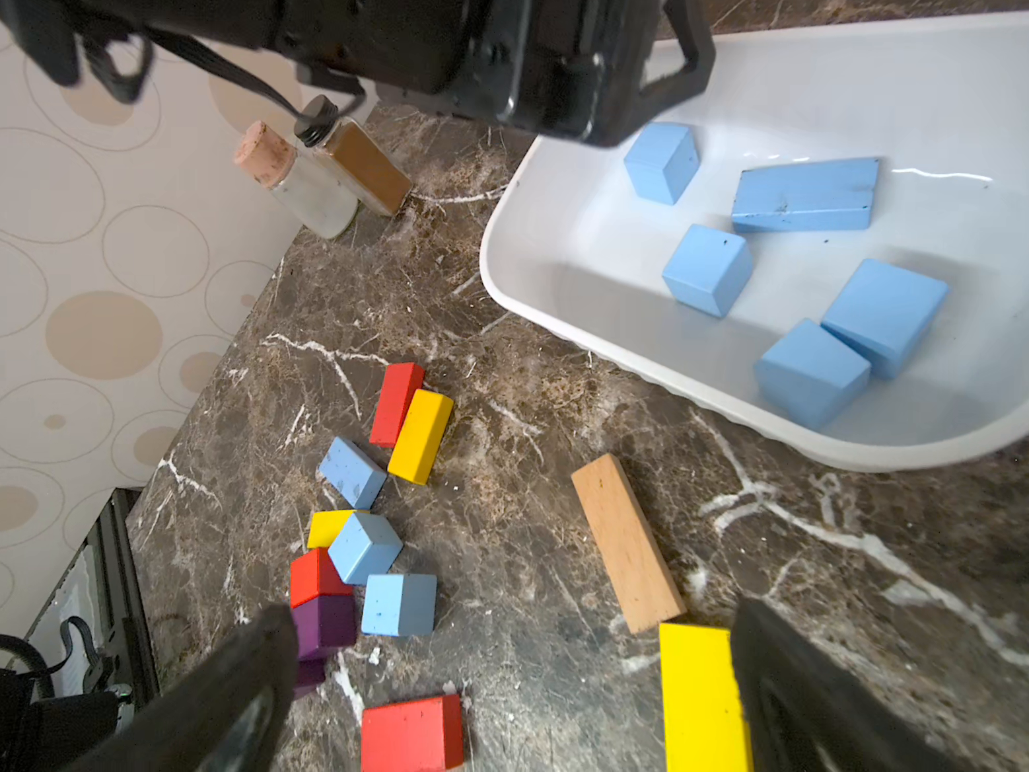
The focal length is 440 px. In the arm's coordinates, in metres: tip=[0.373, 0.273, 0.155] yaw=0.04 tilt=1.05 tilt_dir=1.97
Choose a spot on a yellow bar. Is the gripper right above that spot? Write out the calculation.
Yellow bar: at (697, 693)
Going straight down, the gripper lands at: (667, 626)
Offset right in the image ~ 0.008 m
Offset up in the image ~ -0.022 m
Image right, in the arm's axes = (cos(yaw), sin(yaw)) = (cos(0.04), sin(0.04)) = (0.999, 0.040)
Image up, in the arm's axes = (-sin(yaw), cos(yaw)) = (-0.040, 0.999)
Move = offset right * image right + offset up * image up = 0.008 * (0.999, 0.040) + (-0.022) * (-0.040, 0.999) = (0.009, -0.022) m
Goal = tip + move = (0.373, 0.273) + (0.009, -0.022) = (0.382, 0.251) m
Length of the move = sqrt(0.009**2 + (-0.022)**2) = 0.024 m
Lined up (within 0.02 m)? 0.024 >= 0.02, so no
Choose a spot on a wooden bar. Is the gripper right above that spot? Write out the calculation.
Wooden bar: at (625, 542)
Going straight down, the gripper lands at: (667, 626)
Offset right in the image ~ -0.015 m
Offset up in the image ~ 0.033 m
Image right, in the arm's axes = (cos(yaw), sin(yaw)) = (cos(0.04), sin(0.04)) = (0.999, 0.040)
Image up, in the arm's axes = (-sin(yaw), cos(yaw)) = (-0.040, 0.999)
Move = offset right * image right + offset up * image up = -0.015 * (0.999, 0.040) + 0.033 * (-0.040, 0.999) = (-0.016, 0.032) m
Goal = tip + move = (0.373, 0.273) + (-0.016, 0.032) = (0.357, 0.305) m
Length of the move = sqrt((-0.016)**2 + 0.032**2) = 0.036 m
Lined up (within 0.02 m)? 0.036 >= 0.02, so no
